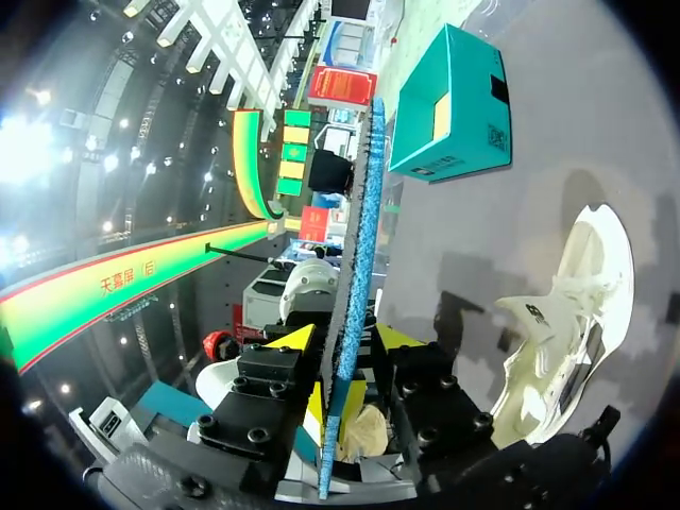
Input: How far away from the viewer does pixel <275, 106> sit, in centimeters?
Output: 692.2 centimeters
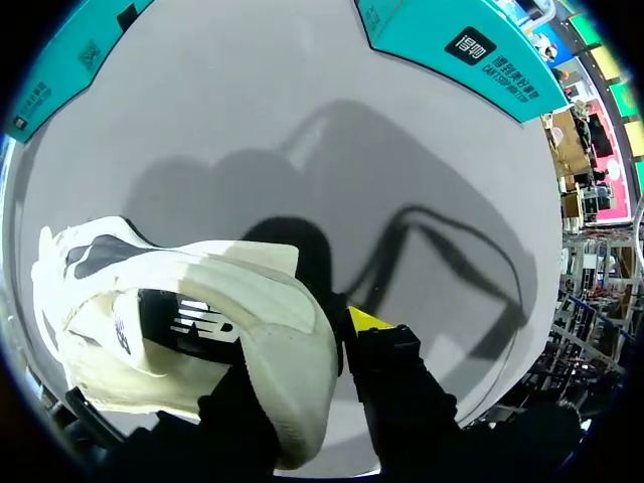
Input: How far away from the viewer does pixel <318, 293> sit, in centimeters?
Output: 15.9 centimeters
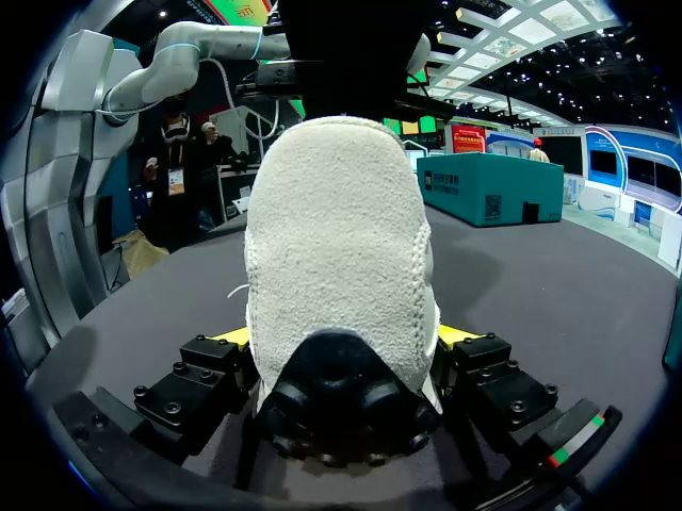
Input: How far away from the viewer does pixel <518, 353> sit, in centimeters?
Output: 10.2 centimeters
